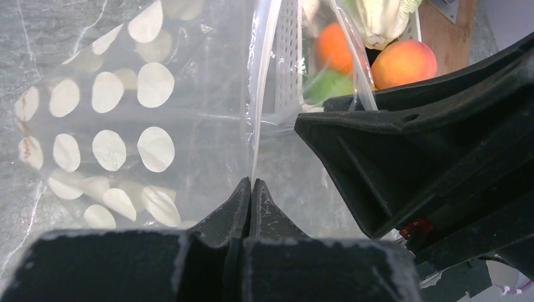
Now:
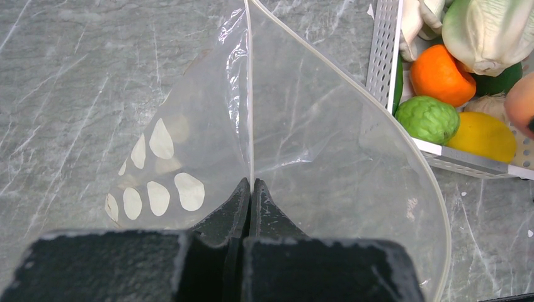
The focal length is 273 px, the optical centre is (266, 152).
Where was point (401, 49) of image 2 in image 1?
[304, 26]
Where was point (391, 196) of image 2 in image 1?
[308, 167]
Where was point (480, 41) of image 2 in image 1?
[368, 18]
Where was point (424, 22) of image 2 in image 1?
[321, 0]
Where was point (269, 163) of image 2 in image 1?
[185, 148]
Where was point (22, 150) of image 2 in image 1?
out of view
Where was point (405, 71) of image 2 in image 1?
[309, 47]
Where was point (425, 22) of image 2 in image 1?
[322, 1]
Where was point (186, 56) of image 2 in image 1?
[66, 32]
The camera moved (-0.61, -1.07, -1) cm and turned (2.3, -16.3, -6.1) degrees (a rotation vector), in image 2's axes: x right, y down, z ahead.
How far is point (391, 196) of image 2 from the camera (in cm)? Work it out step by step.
In image 1: (308, 167)
Lens distortion: small
Without the rotation = (308, 167) rotated by (-2.3, 16.3, 6.1) degrees = (391, 189)
Parallax in y = 189 - 196 = -7 px, too small to triangulate
Estimated depth ≈ 35.5 cm
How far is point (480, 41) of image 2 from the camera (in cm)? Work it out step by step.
In image 1: (368, 18)
Lens distortion: small
Without the rotation = (368, 18) rotated by (-2.3, 16.3, 6.1) degrees = (483, 27)
Parallax in y = 27 - 41 = -14 px
Pixels from centre = 27 - 152 = -125 px
Depth = (focal length * move down - pixels from centre * move ahead) / parallax = (273 * (-1.07) - (-125) * (-1)) / (-14) = (-292.11 - 125) / (-14) = -417.11 / (-14) = 29.8 cm
